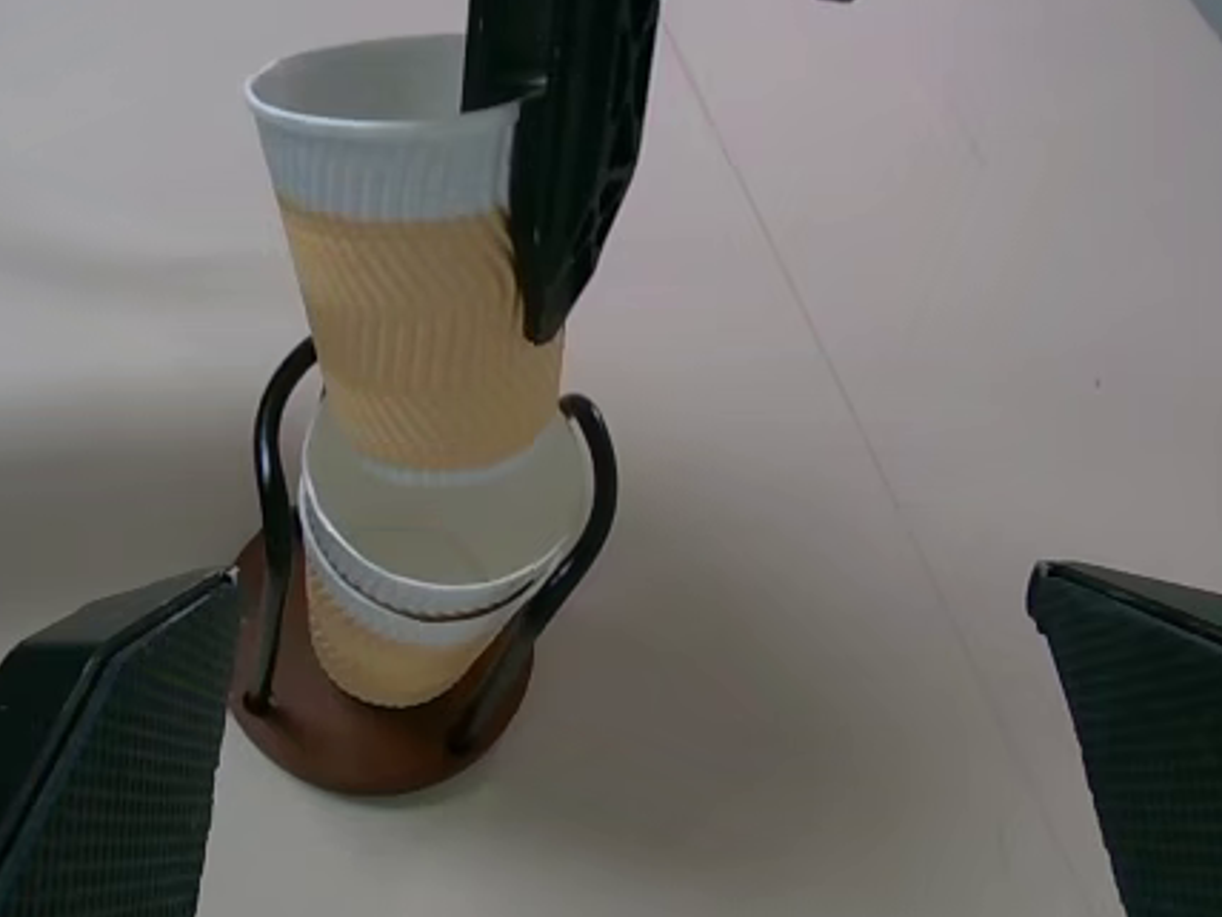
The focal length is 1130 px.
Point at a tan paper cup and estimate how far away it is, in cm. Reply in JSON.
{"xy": [392, 178], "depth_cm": 21.2}
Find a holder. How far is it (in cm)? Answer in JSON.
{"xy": [346, 744], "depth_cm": 34.5}
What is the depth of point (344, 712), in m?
0.349
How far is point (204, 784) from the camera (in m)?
0.092
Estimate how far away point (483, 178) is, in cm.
21.7
